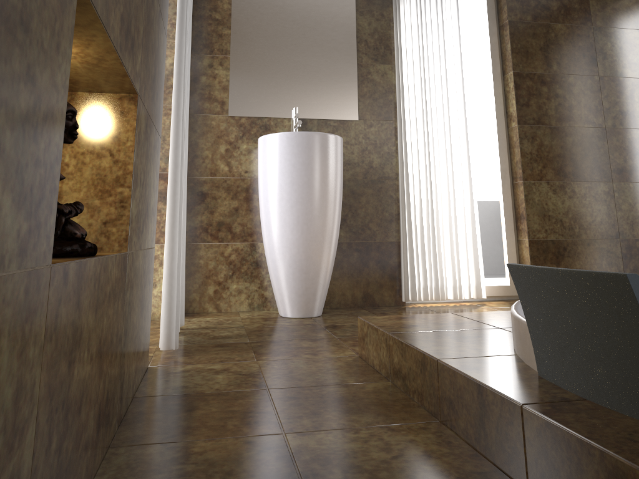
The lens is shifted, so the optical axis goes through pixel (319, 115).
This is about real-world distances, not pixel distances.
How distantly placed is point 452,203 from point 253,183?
1183 mm

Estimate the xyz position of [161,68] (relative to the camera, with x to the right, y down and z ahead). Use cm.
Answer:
(-52, -15, 176)

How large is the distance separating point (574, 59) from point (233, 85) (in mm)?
2275

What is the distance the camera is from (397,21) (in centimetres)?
339

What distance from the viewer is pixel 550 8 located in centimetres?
368

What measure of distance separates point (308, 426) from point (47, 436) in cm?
64

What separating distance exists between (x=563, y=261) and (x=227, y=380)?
8.25 ft

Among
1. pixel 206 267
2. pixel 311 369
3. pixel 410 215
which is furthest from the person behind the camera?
pixel 410 215

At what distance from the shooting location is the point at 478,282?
309 cm

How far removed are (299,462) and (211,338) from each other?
4.10ft

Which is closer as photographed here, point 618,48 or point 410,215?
point 410,215

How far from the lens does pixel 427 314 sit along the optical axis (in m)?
1.84

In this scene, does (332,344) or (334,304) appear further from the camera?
(334,304)

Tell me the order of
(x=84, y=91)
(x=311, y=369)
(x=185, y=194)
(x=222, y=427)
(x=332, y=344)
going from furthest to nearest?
(x=185, y=194) > (x=332, y=344) > (x=311, y=369) > (x=84, y=91) > (x=222, y=427)

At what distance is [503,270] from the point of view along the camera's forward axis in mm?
5909

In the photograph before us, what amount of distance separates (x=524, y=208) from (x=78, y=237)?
9.82ft

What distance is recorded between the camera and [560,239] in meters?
3.32

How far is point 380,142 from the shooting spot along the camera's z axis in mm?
3233

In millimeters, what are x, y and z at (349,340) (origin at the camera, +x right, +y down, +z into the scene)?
(113, 857, 2055)

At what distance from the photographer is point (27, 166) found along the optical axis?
52 cm

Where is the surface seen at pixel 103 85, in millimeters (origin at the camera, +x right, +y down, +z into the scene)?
(-470, -66, 1173)

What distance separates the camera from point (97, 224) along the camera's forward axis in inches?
46.2

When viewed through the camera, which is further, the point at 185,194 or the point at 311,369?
the point at 185,194
